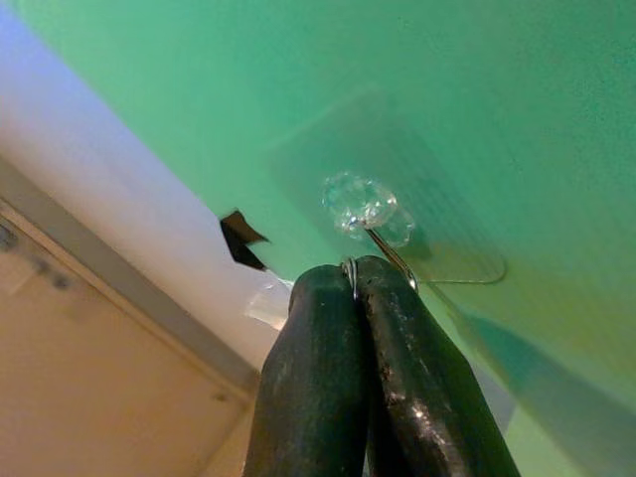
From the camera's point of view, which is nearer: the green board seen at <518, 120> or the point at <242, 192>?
green board seen at <518, 120>
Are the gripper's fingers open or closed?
closed together
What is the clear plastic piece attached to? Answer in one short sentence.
It is attached to a flat green surface.
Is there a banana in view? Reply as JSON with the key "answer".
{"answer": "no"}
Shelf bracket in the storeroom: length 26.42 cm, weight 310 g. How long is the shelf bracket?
26.42 cm
